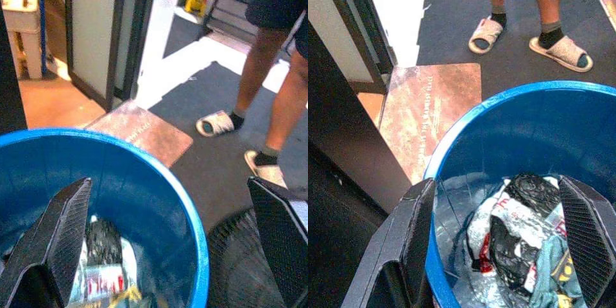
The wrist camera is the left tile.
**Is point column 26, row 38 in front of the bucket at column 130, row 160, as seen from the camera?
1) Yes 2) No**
2

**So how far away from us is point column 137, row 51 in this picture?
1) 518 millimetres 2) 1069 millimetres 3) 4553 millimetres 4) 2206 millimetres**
2

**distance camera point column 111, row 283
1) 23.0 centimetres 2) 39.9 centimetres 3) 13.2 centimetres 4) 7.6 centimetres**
2

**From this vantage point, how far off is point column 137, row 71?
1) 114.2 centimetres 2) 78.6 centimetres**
1

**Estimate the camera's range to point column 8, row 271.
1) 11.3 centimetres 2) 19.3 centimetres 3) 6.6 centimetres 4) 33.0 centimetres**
3

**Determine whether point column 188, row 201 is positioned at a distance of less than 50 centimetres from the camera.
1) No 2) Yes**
2

